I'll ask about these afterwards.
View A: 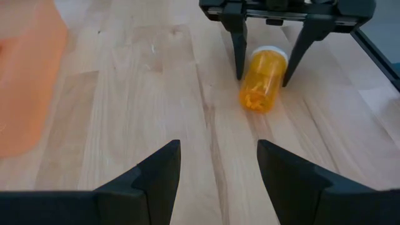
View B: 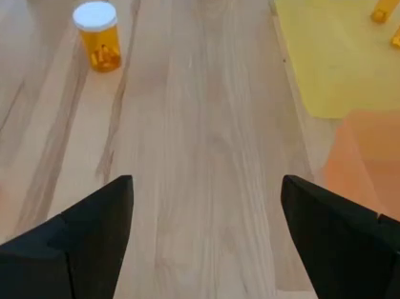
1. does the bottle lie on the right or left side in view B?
left
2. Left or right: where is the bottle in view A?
right
